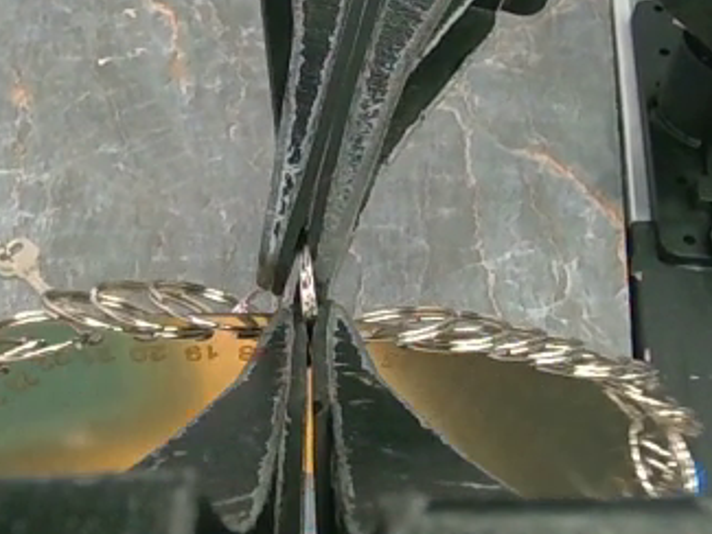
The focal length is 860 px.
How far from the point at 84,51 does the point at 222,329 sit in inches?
17.43

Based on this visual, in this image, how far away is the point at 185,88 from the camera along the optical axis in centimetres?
52.7

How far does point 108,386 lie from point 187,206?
1.069ft

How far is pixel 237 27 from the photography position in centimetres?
55.7

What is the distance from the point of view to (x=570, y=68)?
1.752 ft

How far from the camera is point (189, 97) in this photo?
0.524 meters

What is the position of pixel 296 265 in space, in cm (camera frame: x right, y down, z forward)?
(-1.0, 0.0, 14.3)

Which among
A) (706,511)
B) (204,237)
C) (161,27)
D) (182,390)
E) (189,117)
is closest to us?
(706,511)

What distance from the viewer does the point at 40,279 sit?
453 millimetres

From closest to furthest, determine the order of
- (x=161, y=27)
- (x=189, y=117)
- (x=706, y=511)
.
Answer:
(x=706, y=511)
(x=189, y=117)
(x=161, y=27)

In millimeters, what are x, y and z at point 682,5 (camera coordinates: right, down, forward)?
(156, -126, 410)

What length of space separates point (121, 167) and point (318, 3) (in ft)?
1.277

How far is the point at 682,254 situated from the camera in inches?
17.65

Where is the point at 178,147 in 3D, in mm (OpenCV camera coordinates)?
(-105, -71, 501)

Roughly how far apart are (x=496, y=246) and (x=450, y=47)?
298 mm

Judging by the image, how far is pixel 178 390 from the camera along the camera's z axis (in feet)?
0.536

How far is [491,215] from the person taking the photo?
47.4 cm

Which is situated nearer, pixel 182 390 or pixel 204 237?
pixel 182 390

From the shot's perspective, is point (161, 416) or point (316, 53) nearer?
point (316, 53)

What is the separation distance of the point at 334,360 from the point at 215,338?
0.047m

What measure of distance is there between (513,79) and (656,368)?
0.662 feet

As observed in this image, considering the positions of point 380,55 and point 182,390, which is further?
point 182,390

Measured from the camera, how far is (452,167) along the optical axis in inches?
19.40
